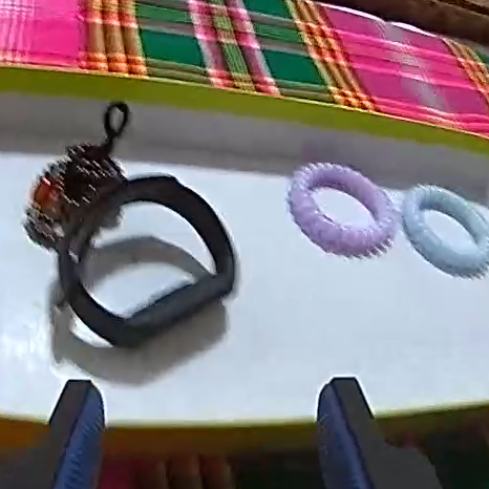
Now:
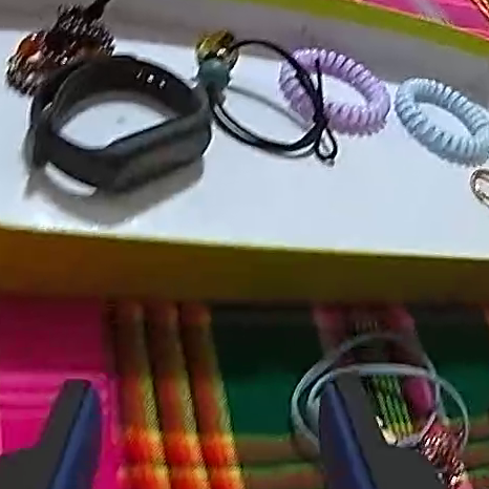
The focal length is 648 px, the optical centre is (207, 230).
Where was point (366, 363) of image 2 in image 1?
out of view
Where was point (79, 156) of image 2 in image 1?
[105, 319]
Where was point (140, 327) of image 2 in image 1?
[165, 484]
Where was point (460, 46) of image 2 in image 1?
[464, 147]
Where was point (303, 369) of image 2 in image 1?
out of view
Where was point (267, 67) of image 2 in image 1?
[276, 186]
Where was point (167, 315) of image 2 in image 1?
[190, 468]
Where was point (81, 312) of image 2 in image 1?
[109, 474]
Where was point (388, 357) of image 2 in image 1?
out of view
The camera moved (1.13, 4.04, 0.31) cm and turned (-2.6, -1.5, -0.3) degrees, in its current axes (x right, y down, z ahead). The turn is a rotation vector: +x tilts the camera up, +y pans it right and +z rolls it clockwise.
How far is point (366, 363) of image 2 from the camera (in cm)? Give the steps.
Same point in image 1: out of view, so can't triangulate
Depth ≈ 20.0 cm
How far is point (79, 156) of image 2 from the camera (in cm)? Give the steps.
Same point in image 1: (105, 319)
Lens distortion: small
With the camera's turn undone = (105, 319) rotated by (2.6, 1.5, 0.3) degrees = (122, 288)
Disparity in y = 288 − 156 = 132 px
Pixels from centre = 288 − 230 = 58 px
Depth = (focal length × move down − pixels from centre × move ahead) / disparity = (648 × 4.04 − 58 × 0.31) / 132 = (2617.92 − 17.98) / 132 = 2599.94 / 132 = 19.7 cm
